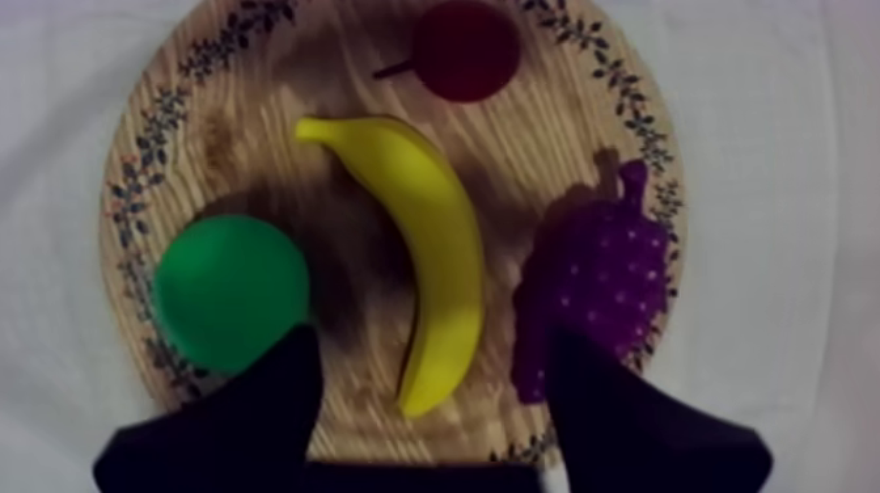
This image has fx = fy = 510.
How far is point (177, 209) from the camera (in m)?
0.20
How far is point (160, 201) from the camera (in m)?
0.20
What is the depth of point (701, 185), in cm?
28.7
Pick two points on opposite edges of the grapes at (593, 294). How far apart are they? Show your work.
Actual size ≈ 7.4 cm
Endpoints: (542, 235), (639, 348)
Size in the image = sqrt((639 - 542)^2 + (348 - 235)^2) = 149 px
